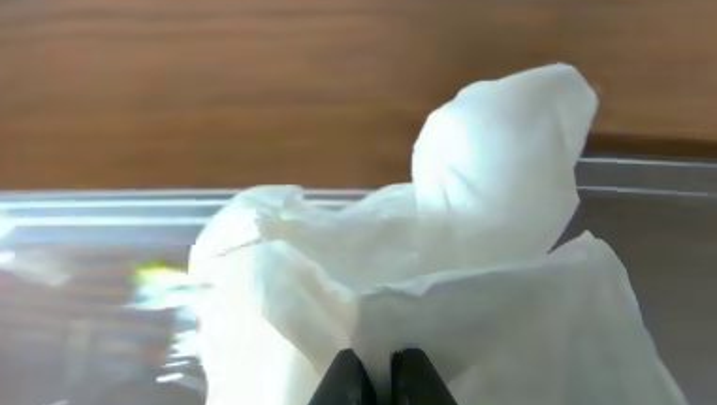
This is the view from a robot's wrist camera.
### What's the range from the camera to point 34,274 (mm)?
362 millimeters

### Seen from the camera, which is farther off, point 371,353 or point 96,270?
point 96,270

### farther from camera: point 637,27 than point 405,345? True or false?
true

### Which has more distance from the camera: point 8,323 or point 693,398?
point 8,323

### Can you tell how far the blurred yellow-green scrap seen at 160,275 is from the camera (mm)?
340 millimeters

